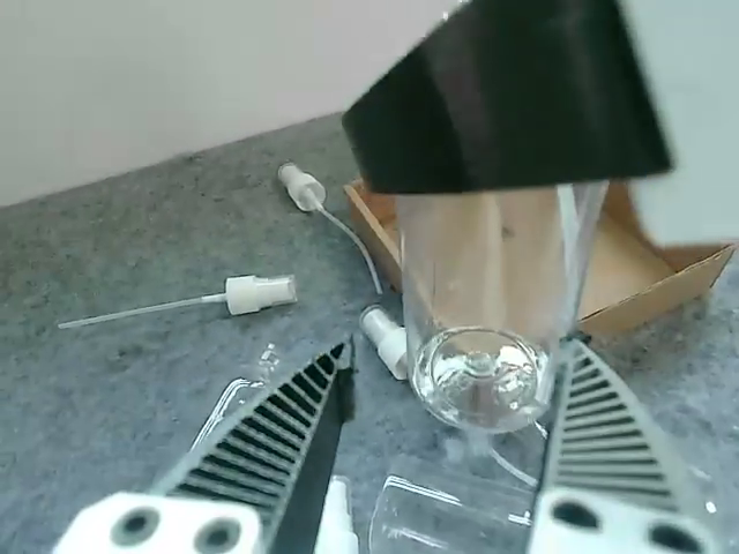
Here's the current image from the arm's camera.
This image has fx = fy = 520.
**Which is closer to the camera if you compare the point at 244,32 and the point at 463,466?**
point at 463,466

